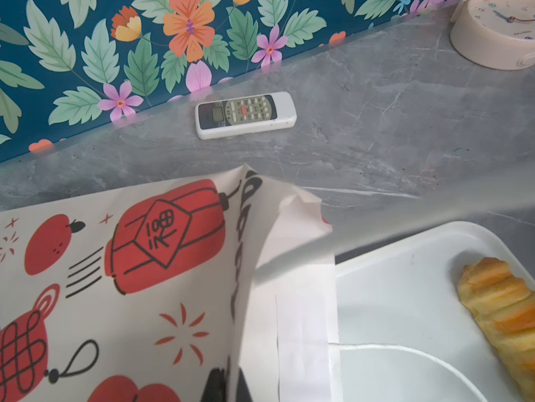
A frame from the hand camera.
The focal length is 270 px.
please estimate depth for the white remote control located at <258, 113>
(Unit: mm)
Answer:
About 362 mm.
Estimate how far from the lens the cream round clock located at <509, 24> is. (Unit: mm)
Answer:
About 387 mm.
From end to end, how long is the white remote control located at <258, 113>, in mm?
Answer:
About 133 mm.
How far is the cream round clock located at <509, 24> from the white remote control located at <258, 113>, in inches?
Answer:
About 15.0 in.
